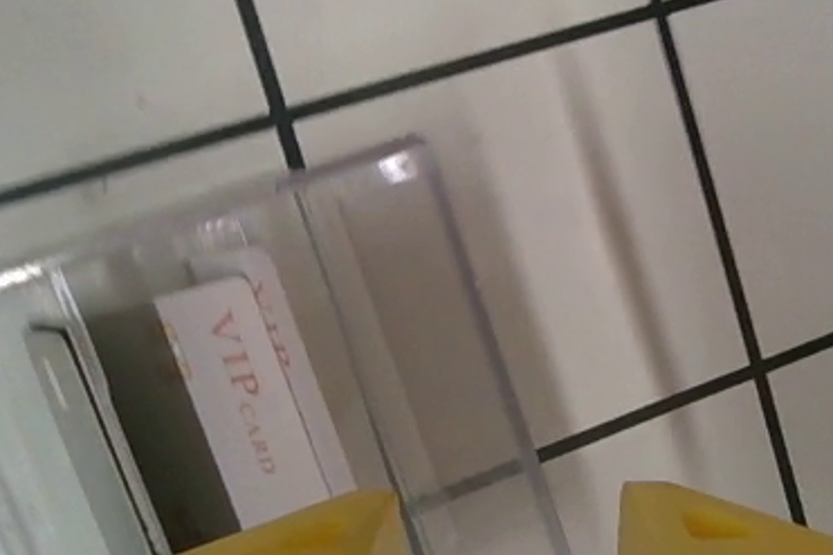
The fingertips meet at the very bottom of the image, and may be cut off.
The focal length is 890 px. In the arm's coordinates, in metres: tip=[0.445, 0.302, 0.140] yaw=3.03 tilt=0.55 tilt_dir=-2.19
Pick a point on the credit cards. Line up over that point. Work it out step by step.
Credit cards: pixel (234, 387)
Going straight down, the gripper lands at: (360, 356)
Offset right in the image ≈ -0.029 m
Offset up in the image ≈ 0.003 m
Image right, in the arm's axes = (cos(yaw), sin(yaw)) = (cos(3.03), sin(3.03)) = (-0.994, 0.111)
Image up, in the arm's axes = (-sin(yaw), cos(yaw)) = (-0.111, -0.994)
Move = offset right × image right + offset up × image up = -0.029 × (-0.994, 0.111) + 0.003 × (-0.111, -0.994) = (0.028, -0.006) m
Target = tip + move = (0.445, 0.302) + (0.028, -0.006) = (0.473, 0.296) m
Distance to move = √(0.028² + (-0.006)²) = 0.029 m
Already lined up (within 0.02 m)? 0.029 ≥ 0.02, so no
